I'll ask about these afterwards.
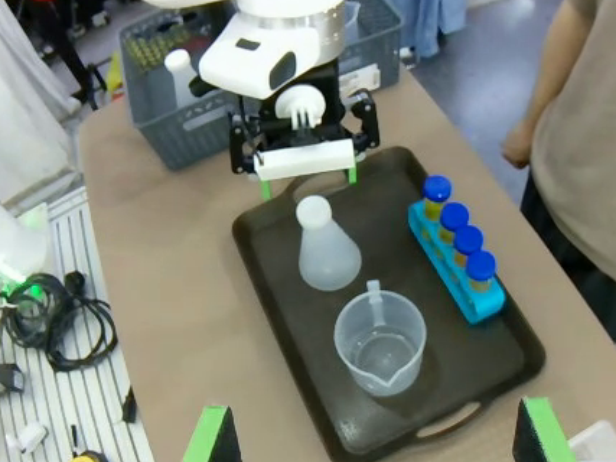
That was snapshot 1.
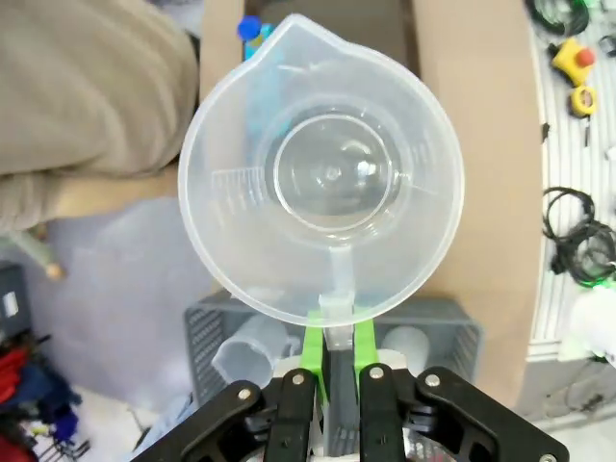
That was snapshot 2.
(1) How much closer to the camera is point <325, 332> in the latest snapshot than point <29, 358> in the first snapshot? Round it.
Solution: 30 inches.
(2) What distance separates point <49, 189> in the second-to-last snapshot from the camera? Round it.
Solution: Approximately 83 inches.
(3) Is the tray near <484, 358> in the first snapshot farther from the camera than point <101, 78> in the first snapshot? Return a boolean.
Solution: False
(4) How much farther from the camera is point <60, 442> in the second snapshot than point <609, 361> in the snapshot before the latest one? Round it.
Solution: 57 inches.
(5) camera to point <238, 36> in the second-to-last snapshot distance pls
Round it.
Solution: Approximately 16 inches.
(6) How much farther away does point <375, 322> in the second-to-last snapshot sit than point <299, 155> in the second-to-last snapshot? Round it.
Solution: Approximately 8 inches.
